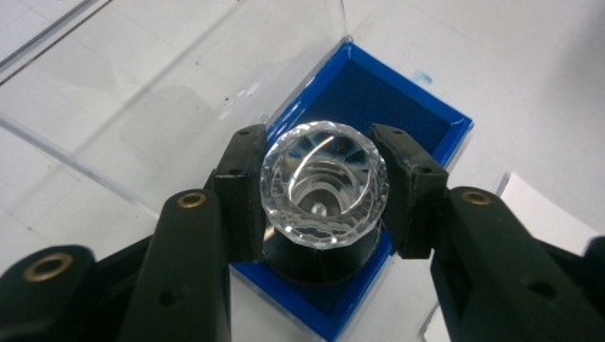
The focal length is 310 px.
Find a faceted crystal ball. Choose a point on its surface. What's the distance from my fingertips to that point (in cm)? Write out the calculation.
Where the fingertips would meet: pixel (316, 157), depth ≈ 10.8 cm
Faceted crystal ball: pixel (314, 160), depth ≈ 9.5 cm
Ahead = object depth − fingertip depth = 9.5 − 10.8 = -1.3 cm
Right of the fingertips ≈ -0.1 cm
Down from the fingertips ≈ 0.1 cm
Straight-line distance = √(ahead² + right² + down²) = √((-1.3)² + (-0.1)² + 0.1²) = 1.3 cm
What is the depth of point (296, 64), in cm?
18.7
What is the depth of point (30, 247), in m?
0.147
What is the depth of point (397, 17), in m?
0.203
